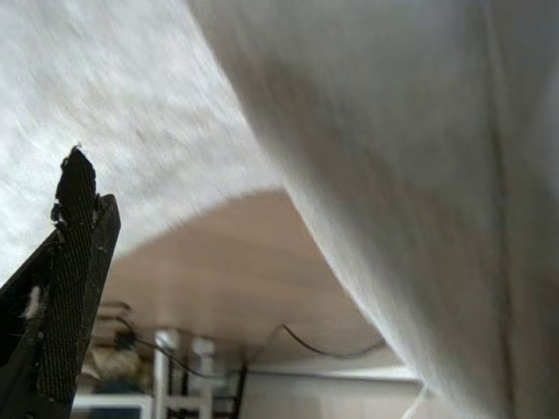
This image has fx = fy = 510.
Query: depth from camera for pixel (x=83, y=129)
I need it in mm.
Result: ~334 millimeters.
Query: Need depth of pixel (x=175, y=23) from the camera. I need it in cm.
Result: ~25.0 centimeters.
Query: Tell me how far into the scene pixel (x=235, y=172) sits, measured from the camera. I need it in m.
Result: ~0.410 meters.
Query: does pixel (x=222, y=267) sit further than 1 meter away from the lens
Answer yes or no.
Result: No.
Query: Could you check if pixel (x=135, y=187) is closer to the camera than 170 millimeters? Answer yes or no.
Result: No.
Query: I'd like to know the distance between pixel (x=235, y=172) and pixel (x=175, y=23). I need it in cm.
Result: ~17.2 centimeters.
